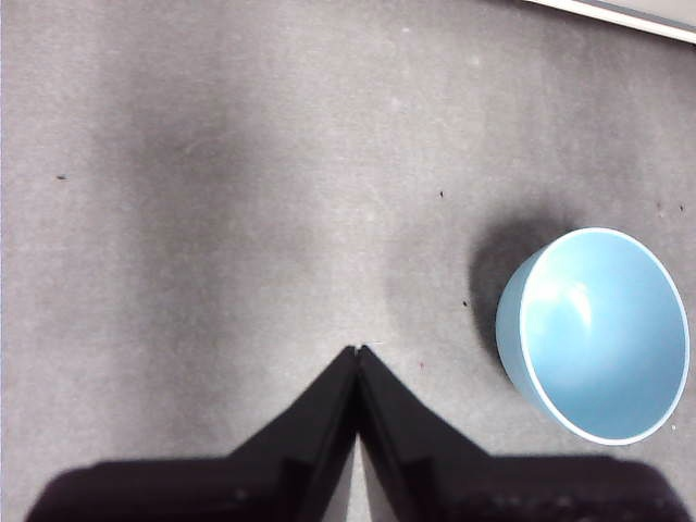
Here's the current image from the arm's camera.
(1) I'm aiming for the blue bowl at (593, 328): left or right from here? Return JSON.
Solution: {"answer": "right"}
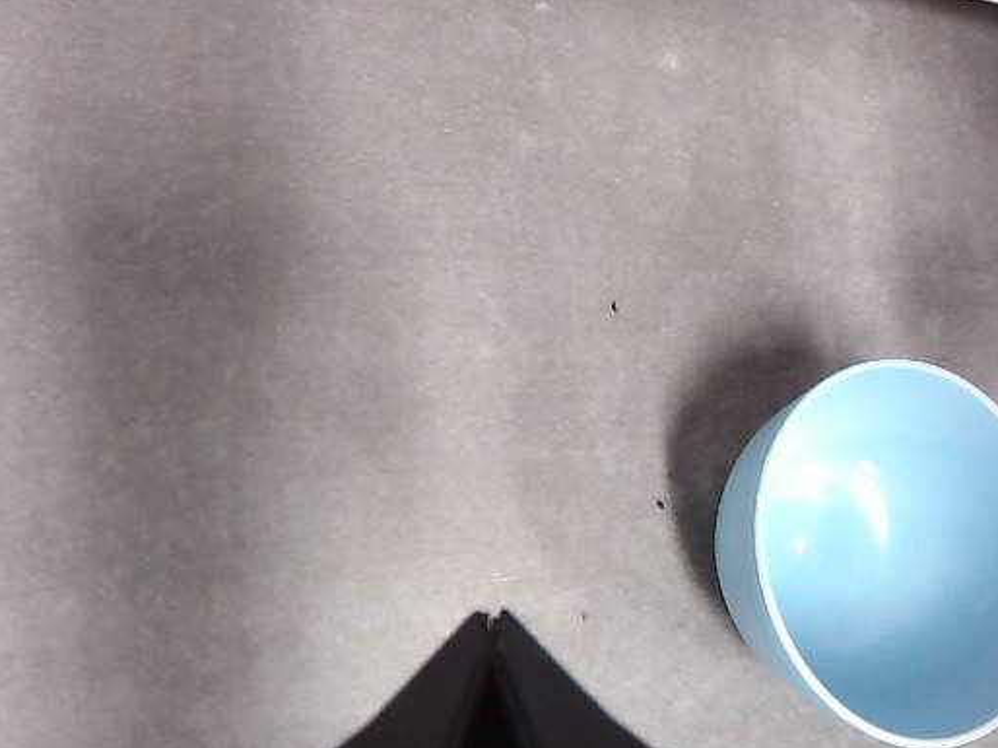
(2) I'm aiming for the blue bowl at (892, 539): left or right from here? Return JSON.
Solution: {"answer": "right"}
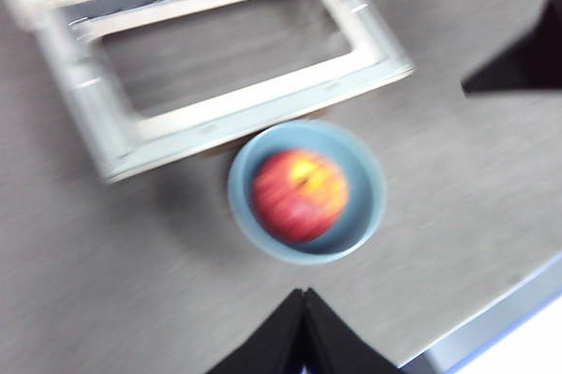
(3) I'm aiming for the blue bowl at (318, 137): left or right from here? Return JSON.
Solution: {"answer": "right"}
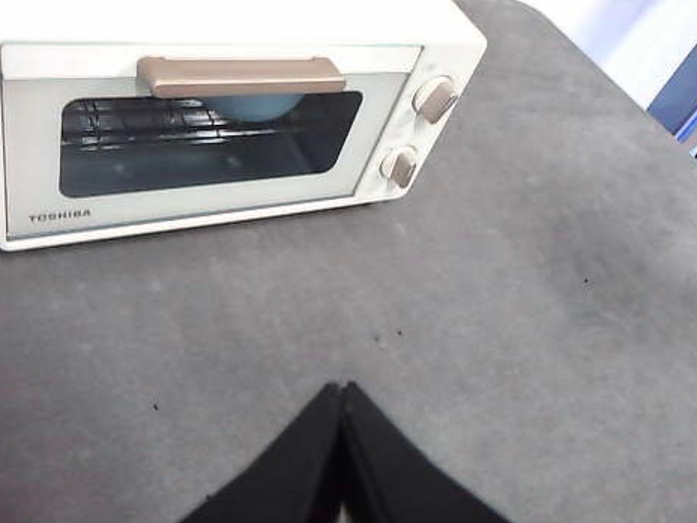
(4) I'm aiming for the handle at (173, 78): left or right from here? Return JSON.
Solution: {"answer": "left"}
